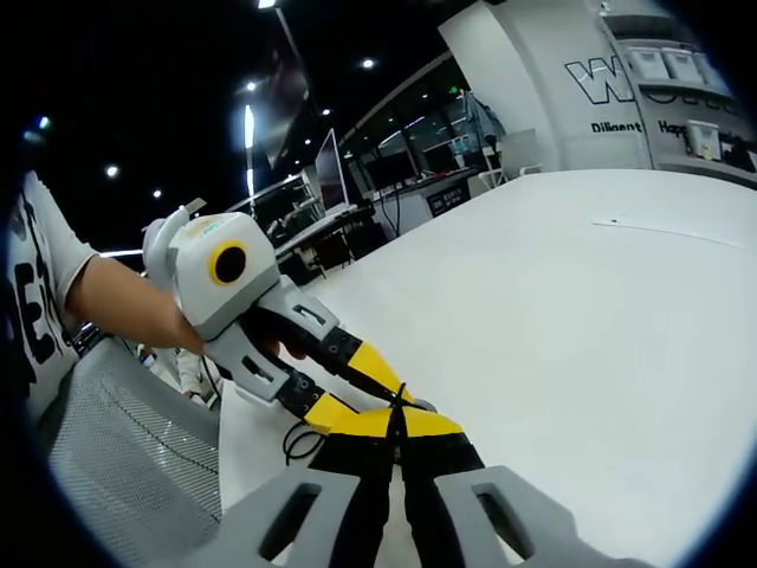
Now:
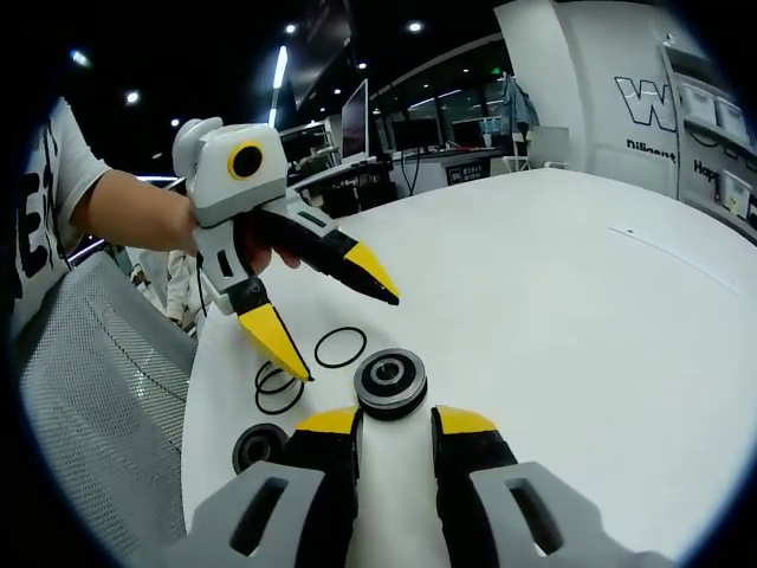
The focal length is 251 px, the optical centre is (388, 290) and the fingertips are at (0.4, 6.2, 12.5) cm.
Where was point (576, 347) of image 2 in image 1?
[579, 356]
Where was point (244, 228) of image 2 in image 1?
[249, 322]
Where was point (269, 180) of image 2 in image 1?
[258, 274]
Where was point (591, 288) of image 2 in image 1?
[585, 292]
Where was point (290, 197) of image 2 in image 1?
[284, 285]
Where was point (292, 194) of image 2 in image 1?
[286, 282]
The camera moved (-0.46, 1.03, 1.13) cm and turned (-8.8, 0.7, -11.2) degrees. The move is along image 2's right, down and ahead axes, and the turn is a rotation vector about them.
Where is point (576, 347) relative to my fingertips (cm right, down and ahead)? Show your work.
In image 1: (579, 356)
Lens distortion: too large to triangulate
Depth ≈ 13.3 cm
Right of the camera ≈ 12.8 cm
Down from the camera ≈ 3.8 cm
Offset = (right, down, depth) - fingertips = (12.8, 3.8, 13.3) - (0.4, 6.2, 12.5) = (12.4, -2.4, 0.8) cm
Between the fingers? no
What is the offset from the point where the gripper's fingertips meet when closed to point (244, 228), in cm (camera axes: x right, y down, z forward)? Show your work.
In image 1: (249, 322)
Lens distortion: too large to triangulate
Depth ≈ 17.4 cm
Right of the camera ≈ -11.7 cm
Down from the camera ≈ -5.0 cm
Offset = (right, down, depth) - fingertips = (-11.7, -5.0, 17.4) - (0.4, 6.2, 12.5) = (-12.1, -11.2, 4.9) cm
Between the fingers? no
